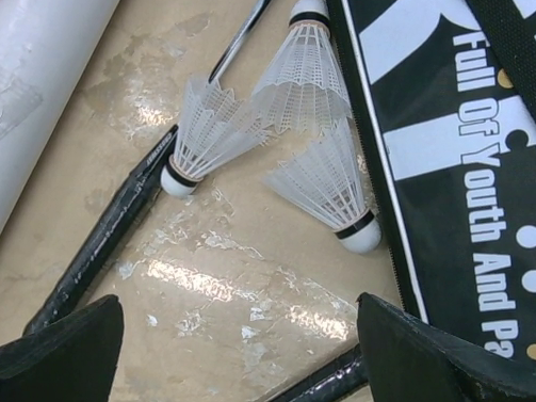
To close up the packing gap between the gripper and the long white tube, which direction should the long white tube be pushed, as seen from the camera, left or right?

right

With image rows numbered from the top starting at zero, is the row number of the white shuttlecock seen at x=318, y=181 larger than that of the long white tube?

yes

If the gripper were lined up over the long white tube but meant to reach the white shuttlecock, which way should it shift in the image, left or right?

right

